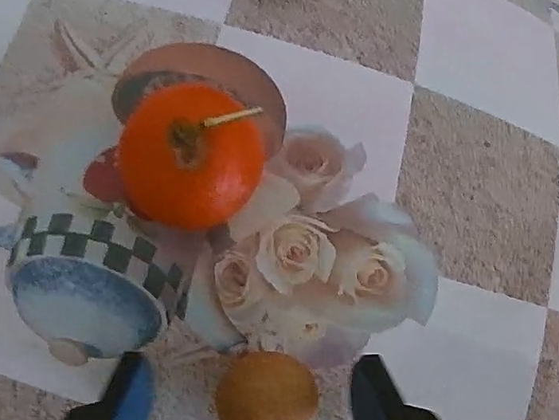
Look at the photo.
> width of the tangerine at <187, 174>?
1.4 inches
